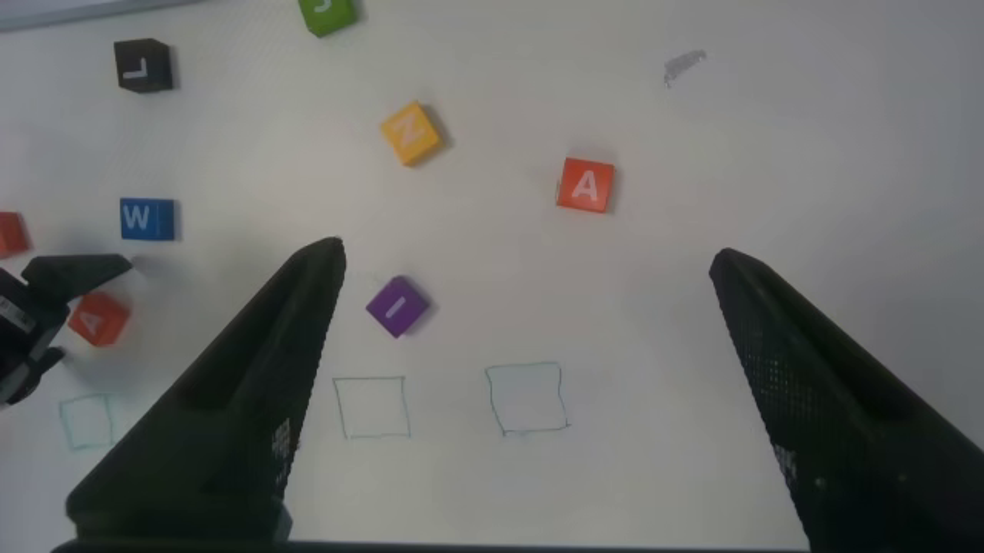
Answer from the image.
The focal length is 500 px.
How far into the scene is the purple block @ (x=397, y=306), counting from the camera? No need to be exact. Write numbers in words. -> thirty-three centimetres
need width of the purple block @ (x=397, y=306)
No need to be exact. Write numbers in words. -> three centimetres
